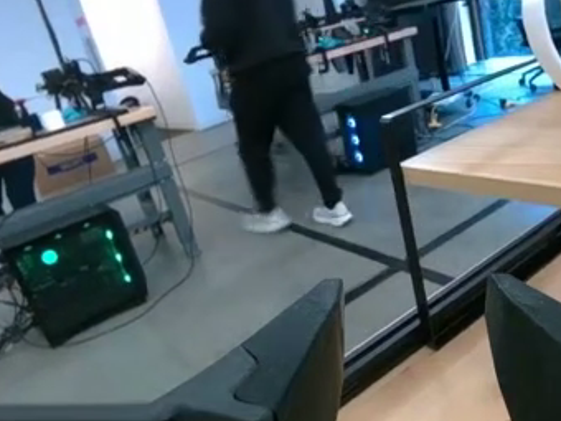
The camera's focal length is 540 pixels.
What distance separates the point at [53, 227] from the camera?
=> 2.50 m
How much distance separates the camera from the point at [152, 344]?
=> 2.29 m
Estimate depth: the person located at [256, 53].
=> 2.46 m
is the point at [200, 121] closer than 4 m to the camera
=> no
